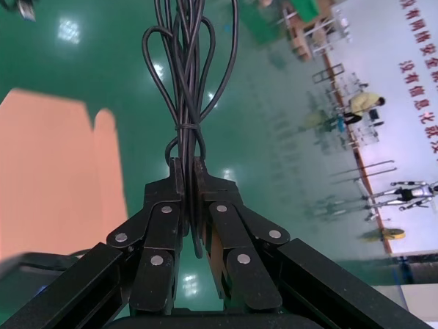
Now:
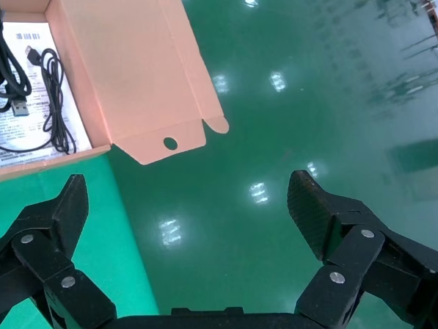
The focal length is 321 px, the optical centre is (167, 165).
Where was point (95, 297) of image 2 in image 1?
on the gripper
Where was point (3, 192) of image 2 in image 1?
out of view
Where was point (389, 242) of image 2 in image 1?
on the gripper
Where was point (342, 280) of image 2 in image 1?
on the gripper
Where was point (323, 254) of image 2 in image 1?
on the gripper
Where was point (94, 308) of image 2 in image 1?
on the gripper
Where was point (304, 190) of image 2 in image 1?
on the gripper
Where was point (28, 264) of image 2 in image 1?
on the gripper
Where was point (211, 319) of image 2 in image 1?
on the gripper
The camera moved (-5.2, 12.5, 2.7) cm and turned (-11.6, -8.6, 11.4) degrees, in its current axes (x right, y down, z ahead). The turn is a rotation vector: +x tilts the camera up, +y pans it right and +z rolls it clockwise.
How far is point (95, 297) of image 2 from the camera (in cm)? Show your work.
Match in image 1: it moves with the camera, so can't triangulate
Depth ≈ 7.7 cm
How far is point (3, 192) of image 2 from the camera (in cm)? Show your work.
Match in image 1: out of view, so can't triangulate
Depth ≈ 38.8 cm
